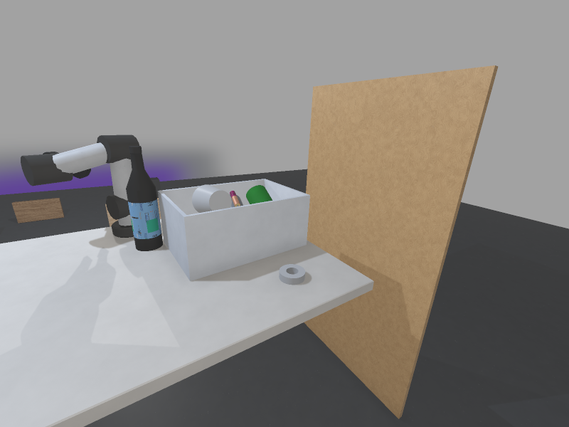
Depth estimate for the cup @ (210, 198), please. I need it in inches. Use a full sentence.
Along the camera's viewing axis, the cup @ (210, 198) is 26.7 inches out.
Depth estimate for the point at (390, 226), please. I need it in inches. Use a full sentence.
Along the camera's viewing axis, the point at (390, 226) is 39.9 inches out.
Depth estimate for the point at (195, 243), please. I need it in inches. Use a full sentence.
Along the camera's viewing axis, the point at (195, 243) is 24.8 inches out.
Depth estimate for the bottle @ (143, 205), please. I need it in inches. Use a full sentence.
Along the camera's viewing axis, the bottle @ (143, 205) is 29.1 inches out.
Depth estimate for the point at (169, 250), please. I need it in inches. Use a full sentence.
Along the camera's viewing axis, the point at (169, 250) is 31.3 inches out.
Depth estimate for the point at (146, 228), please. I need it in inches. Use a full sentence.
Along the camera's viewing axis, the point at (146, 228) is 30.0 inches out.
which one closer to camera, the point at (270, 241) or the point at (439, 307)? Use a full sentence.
In the depth comparison of the point at (270, 241) and the point at (439, 307), the closer one is the point at (270, 241).
